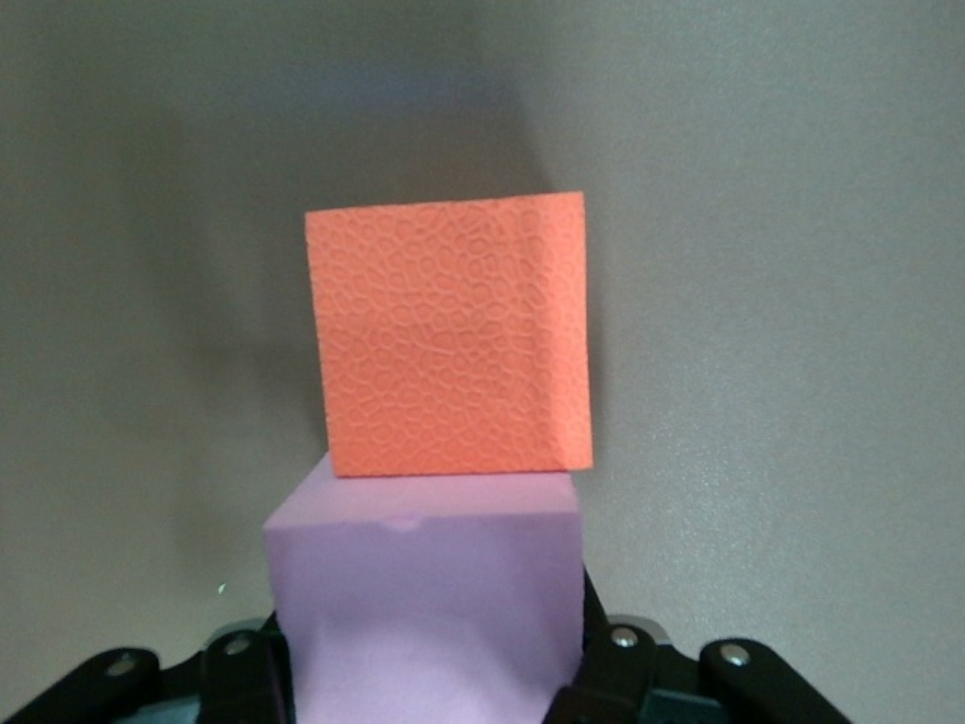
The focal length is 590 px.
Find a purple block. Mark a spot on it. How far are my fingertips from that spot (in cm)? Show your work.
Where the fingertips would meet: at (447, 577), depth: about 16.4 cm
Purple block: at (430, 592), depth: about 10.6 cm
Ahead = object depth - fingertip depth = 10.6 - 16.4 = -5.8 cm
Right of the fingertips: about 0.1 cm
Down from the fingertips: about -1.8 cm
Distance = sqrt(ahead^2 + right^2 + down^2) = sqrt((-5.8)^2 + 0.1^2 + (-1.8)^2) = 6.1 cm
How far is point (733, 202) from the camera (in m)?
0.172
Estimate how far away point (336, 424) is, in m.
0.131
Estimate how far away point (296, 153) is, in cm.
18.3
